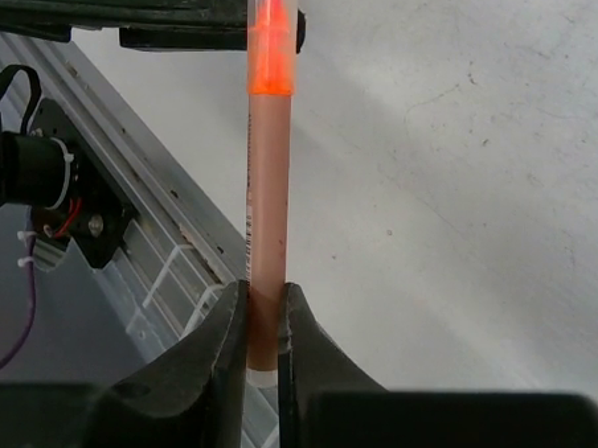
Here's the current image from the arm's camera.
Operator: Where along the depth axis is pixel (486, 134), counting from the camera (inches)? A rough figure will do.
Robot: 10 inches
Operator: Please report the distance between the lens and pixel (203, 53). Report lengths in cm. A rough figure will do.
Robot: 39 centimetres
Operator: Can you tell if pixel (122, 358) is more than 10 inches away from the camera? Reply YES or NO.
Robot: YES
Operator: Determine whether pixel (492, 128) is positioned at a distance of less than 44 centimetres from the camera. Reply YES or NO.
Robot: YES
